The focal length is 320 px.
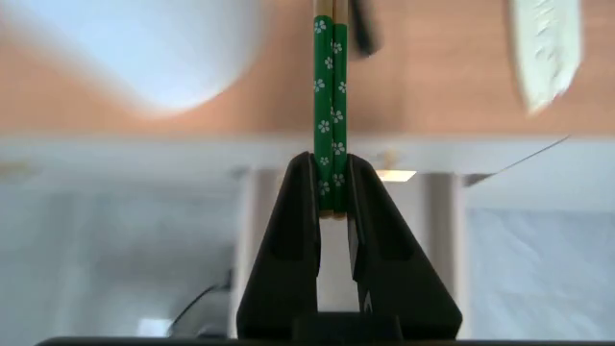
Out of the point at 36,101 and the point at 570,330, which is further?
the point at 570,330

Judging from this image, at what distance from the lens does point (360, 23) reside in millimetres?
250

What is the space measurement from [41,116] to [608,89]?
0.480 metres

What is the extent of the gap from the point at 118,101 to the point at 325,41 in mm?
246

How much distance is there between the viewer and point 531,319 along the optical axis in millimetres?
832

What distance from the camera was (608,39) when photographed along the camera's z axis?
0.717 ft

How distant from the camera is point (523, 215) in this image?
2.853 ft

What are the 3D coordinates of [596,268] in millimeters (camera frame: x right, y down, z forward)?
(762, 253, 817)

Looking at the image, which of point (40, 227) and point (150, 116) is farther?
point (40, 227)

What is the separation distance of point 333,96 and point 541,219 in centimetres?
97.9

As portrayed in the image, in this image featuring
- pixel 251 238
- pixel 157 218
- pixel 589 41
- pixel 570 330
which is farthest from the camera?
pixel 157 218

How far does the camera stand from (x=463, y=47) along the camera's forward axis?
0.779 ft

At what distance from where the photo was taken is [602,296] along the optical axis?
0.811m

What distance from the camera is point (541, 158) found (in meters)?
0.315

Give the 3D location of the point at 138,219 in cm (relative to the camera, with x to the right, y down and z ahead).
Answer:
(-60.7, 17.2, 113.6)

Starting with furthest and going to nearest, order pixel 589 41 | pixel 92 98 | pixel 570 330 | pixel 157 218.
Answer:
pixel 157 218
pixel 570 330
pixel 92 98
pixel 589 41

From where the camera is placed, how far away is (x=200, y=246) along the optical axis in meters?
1.077

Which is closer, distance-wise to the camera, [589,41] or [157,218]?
[589,41]

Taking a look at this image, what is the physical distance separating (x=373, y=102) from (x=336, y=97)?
0.390ft

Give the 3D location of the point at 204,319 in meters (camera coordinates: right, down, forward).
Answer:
(-0.335, 0.486, 1.031)

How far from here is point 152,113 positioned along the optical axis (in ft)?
0.919

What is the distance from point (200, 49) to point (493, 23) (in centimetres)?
22.4

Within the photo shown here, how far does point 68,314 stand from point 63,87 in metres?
1.229
